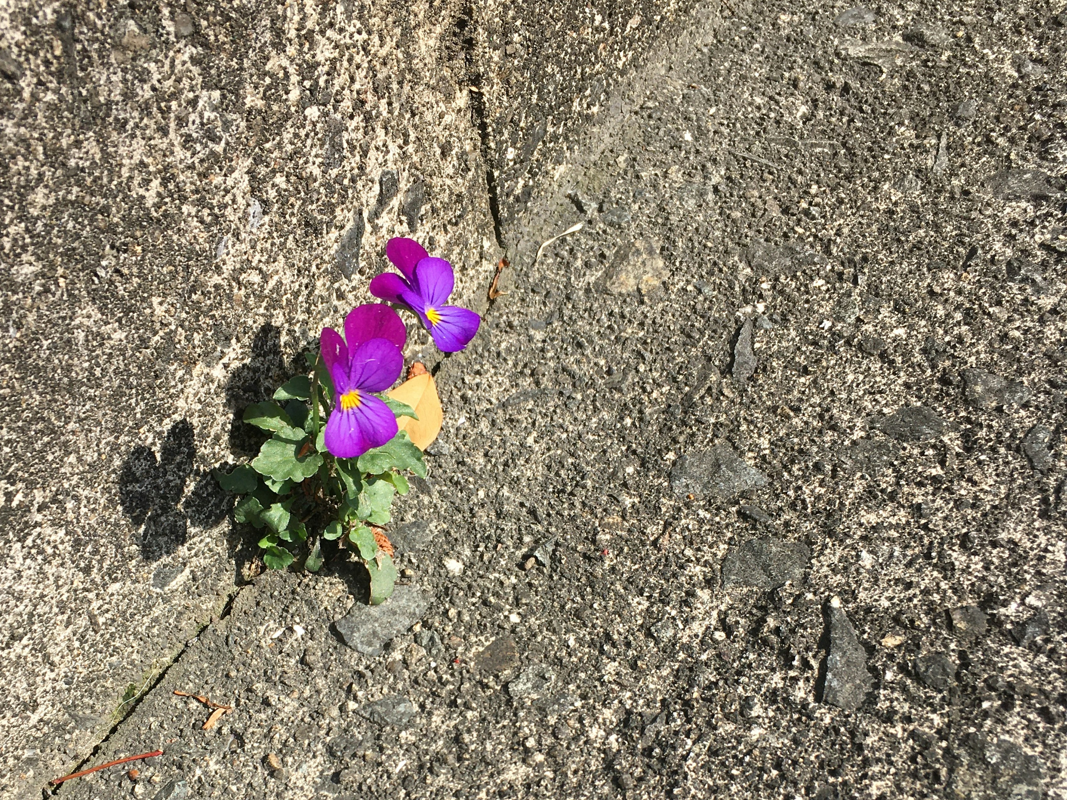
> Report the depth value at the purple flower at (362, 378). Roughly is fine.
Its depth is about 15 inches.
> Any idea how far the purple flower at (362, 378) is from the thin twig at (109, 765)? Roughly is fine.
The distance is about 4 inches.
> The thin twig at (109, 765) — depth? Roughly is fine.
Looks like 15 inches.
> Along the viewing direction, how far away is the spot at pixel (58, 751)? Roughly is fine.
About 15 inches.
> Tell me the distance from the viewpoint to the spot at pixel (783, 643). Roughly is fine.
Depth: 15 inches.
